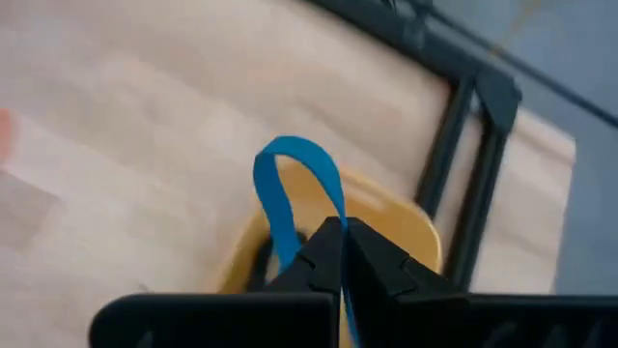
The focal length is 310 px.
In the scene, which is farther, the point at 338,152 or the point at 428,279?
the point at 338,152

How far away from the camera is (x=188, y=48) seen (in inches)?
11.95

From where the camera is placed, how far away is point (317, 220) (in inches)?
11.35

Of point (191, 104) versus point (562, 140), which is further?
point (562, 140)

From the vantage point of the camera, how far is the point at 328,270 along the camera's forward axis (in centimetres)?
6.7

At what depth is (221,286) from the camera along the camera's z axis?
9.95 inches

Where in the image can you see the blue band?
[271,191]

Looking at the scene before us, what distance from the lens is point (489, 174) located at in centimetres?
32.5

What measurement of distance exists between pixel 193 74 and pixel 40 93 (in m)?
0.126

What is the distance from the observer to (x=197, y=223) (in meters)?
0.266

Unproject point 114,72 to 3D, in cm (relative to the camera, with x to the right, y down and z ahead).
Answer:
(-17.8, -9.4, 28.1)

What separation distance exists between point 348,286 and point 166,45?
30.1cm

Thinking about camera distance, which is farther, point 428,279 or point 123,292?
point 123,292

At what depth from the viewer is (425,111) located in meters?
0.350

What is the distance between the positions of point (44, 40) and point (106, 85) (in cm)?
6.6

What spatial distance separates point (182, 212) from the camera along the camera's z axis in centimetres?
26.5

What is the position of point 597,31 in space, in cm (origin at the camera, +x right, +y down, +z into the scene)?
(159.8, -80.3, 173.1)

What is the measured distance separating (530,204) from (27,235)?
1.543ft
